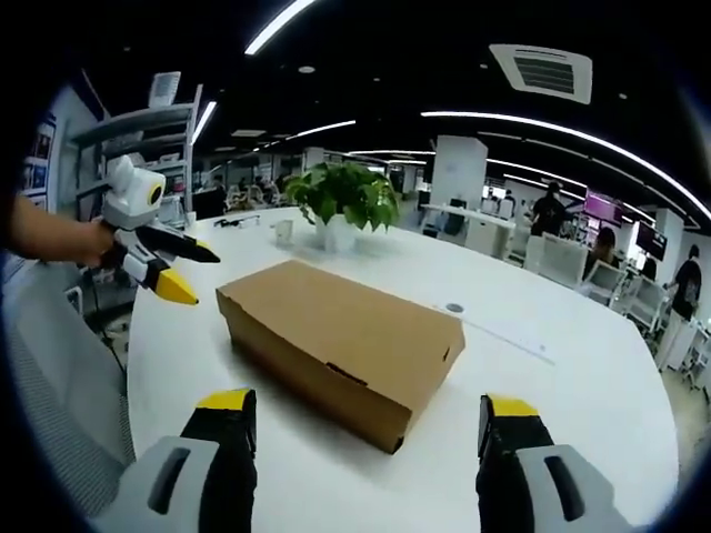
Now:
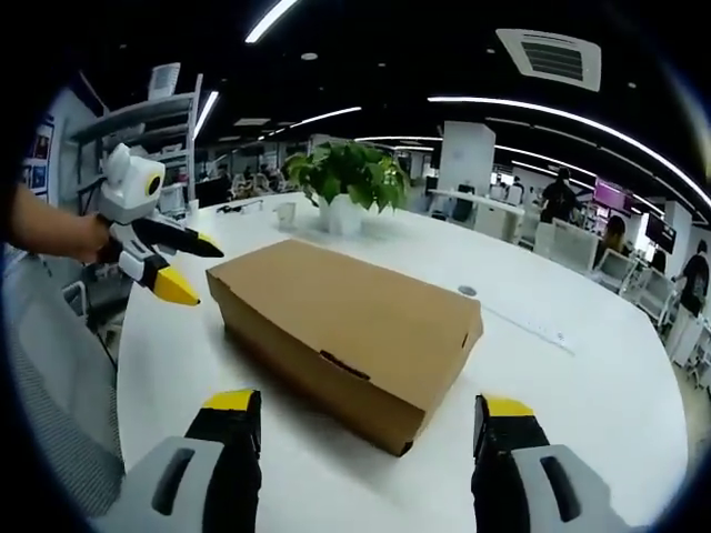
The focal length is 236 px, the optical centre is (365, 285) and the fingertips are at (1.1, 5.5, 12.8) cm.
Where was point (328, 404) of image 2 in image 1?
[327, 407]
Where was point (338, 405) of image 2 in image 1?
[336, 407]
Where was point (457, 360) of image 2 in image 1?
[440, 370]
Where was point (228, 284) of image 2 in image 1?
[238, 303]
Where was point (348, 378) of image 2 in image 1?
[347, 384]
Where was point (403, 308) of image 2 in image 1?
[394, 325]
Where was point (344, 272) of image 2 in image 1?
[343, 293]
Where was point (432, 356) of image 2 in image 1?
[418, 366]
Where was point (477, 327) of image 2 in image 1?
[459, 341]
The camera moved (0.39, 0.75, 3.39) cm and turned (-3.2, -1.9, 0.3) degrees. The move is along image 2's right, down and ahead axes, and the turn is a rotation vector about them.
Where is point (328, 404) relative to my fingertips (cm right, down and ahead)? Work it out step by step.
In image 1: (327, 407)
Lens distortion: too large to triangulate
Depth by eye ≈ 18.6 cm
Right of the camera ≈ -3.3 cm
Down from the camera ≈ 10.5 cm
Offset = (right, down, depth) − fingertips = (-3.3, 10.5, 18.6) − (1.1, 5.5, 12.8) = (-4.4, 5.0, 5.8) cm
Between the fingers? no
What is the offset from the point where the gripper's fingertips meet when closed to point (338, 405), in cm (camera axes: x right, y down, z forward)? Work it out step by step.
In image 1: (336, 407)
Lens distortion: too large to triangulate
Depth by eye ≈ 17.5 cm
Right of the camera ≈ -2.3 cm
Down from the camera ≈ 9.9 cm
Offset = (right, down, depth) − fingertips = (-2.3, 9.9, 17.5) − (1.1, 5.5, 12.8) = (-3.4, 4.4, 4.7) cm
Between the fingers? no
